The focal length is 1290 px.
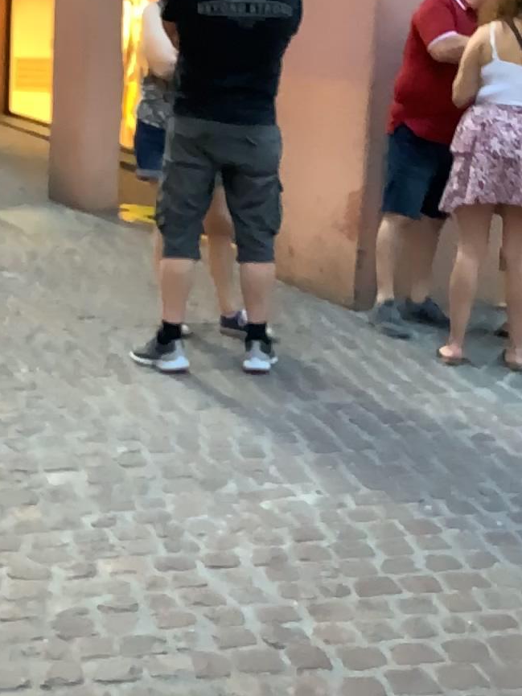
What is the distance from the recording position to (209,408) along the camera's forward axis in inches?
170

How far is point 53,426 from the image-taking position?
13.2 feet

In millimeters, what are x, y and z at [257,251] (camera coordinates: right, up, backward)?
(-11, 356, -4758)

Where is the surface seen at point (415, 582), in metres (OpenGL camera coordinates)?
(0.36, -0.54, -3.02)

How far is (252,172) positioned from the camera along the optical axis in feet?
15.4

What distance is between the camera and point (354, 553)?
3182 mm

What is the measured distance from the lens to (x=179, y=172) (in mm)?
4646

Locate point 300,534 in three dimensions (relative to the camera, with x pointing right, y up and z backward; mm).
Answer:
(99, -471, -3283)

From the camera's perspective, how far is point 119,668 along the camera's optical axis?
2546 mm

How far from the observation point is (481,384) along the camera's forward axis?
479cm

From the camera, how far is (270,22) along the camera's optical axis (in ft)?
14.6

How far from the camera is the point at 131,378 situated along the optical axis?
460 cm
